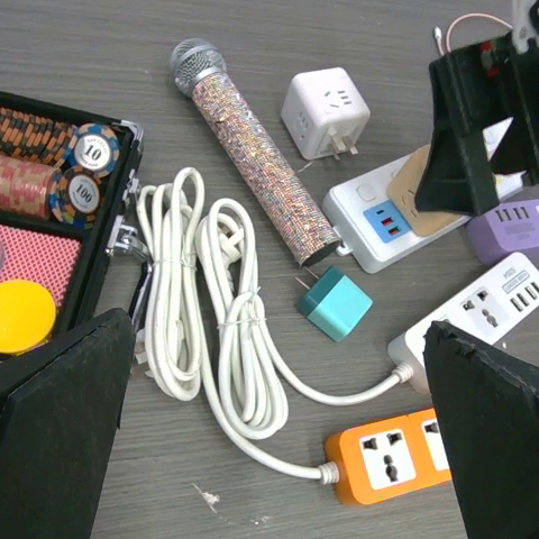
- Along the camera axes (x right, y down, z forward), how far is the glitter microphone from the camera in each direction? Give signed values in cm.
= (-2.7, -10.8, 40.3)
